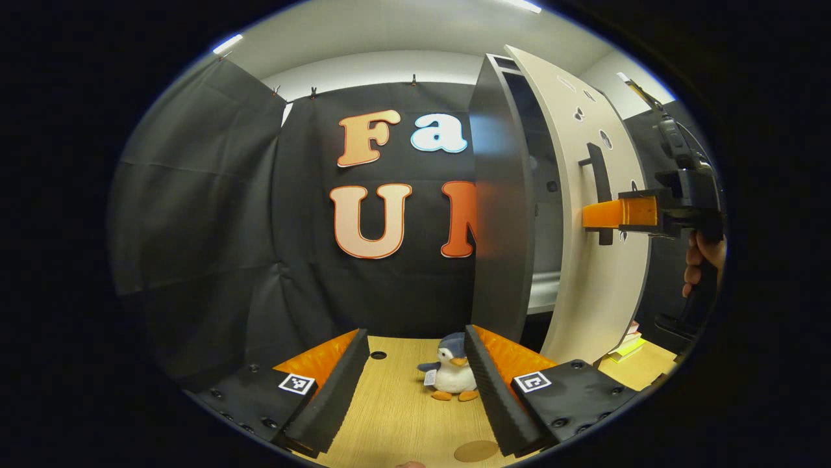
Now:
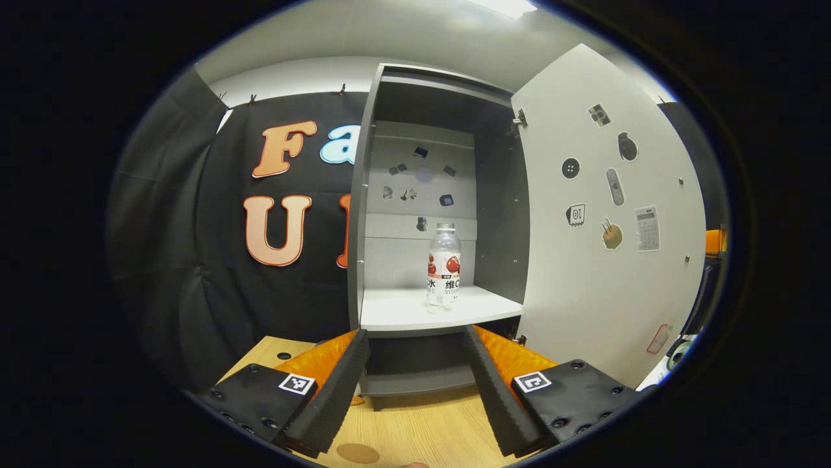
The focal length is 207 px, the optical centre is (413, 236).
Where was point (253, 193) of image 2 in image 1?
[340, 183]
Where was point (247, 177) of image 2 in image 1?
[330, 167]
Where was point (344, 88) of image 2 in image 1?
[415, 79]
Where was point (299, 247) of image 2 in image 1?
[400, 238]
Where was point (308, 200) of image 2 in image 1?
[407, 188]
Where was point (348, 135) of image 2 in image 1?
[436, 123]
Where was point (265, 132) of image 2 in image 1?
[342, 122]
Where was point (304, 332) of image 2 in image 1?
[398, 328]
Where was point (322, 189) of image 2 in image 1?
[420, 177]
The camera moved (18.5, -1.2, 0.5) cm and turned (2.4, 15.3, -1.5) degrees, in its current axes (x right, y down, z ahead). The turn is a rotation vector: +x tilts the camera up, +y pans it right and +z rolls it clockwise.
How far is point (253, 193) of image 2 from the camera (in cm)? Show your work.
Match in image 1: (340, 183)
Lens distortion: too large to triangulate
Estimated depth ≈ 65.8 cm
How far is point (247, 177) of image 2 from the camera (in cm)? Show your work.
Match in image 1: (330, 167)
Lens distortion: too large to triangulate
Estimated depth ≈ 64.9 cm
